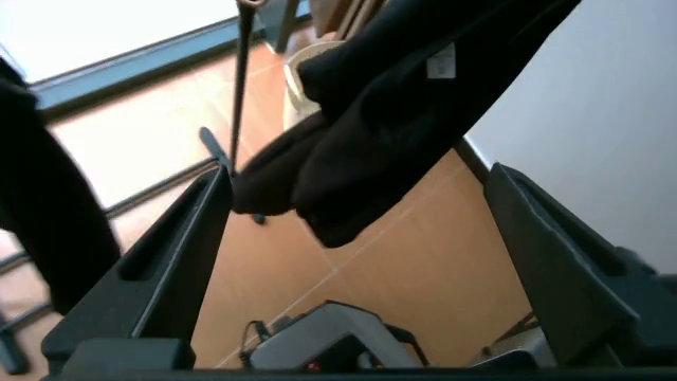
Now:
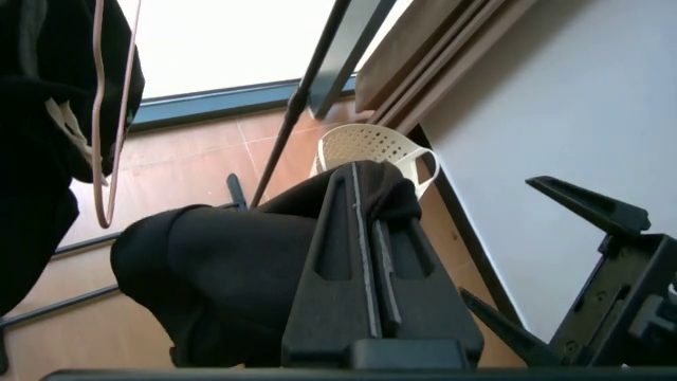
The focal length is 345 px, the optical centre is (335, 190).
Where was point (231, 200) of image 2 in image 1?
[208, 154]
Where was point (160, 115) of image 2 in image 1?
[107, 81]
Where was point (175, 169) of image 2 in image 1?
[141, 136]
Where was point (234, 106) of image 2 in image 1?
[185, 55]
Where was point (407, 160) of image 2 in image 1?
hidden
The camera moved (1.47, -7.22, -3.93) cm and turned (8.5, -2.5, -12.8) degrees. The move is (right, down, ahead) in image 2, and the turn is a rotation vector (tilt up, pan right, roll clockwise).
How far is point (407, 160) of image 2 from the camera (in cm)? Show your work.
In image 1: hidden, so can't triangulate
Depth by eye ≈ 129.7 cm
